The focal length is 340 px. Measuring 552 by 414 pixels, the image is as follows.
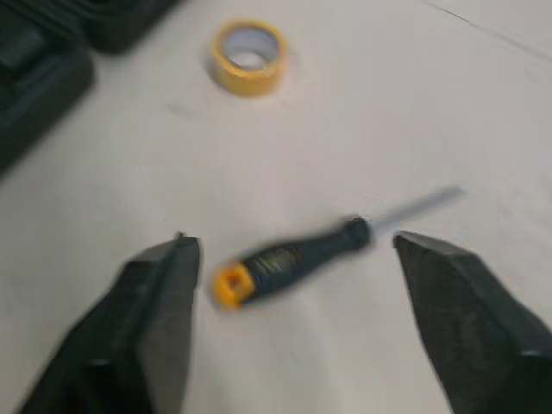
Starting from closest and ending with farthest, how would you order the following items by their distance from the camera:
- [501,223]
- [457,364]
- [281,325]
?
1. [457,364]
2. [281,325]
3. [501,223]

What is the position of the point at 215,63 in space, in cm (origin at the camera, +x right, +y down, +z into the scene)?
(-4.0, -9.4, 22.3)

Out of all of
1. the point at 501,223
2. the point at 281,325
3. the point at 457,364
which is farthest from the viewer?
the point at 501,223

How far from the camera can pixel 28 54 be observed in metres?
0.190

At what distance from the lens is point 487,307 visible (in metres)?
0.061

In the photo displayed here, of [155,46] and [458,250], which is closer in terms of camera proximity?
[458,250]

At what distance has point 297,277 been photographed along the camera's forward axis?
0.163 m

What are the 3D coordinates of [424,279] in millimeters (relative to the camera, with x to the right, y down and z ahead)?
(37, 18, 84)

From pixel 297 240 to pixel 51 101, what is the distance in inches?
5.97

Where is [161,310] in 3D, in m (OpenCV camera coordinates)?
(-0.022, 0.020, 0.064)

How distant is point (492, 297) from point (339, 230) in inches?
4.56

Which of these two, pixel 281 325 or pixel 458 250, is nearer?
pixel 458 250

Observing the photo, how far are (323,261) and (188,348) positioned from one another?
0.321 feet

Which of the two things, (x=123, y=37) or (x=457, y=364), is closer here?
(x=457, y=364)

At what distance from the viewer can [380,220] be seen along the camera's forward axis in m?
0.193

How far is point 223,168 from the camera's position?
0.644 ft

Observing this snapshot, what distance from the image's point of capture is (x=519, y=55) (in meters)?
0.257

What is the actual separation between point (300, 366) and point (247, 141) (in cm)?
12.7

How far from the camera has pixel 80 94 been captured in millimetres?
195

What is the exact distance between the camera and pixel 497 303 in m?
0.061

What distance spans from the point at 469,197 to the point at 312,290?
116 mm

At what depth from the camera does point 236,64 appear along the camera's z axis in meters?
0.215

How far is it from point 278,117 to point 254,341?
13.2 cm
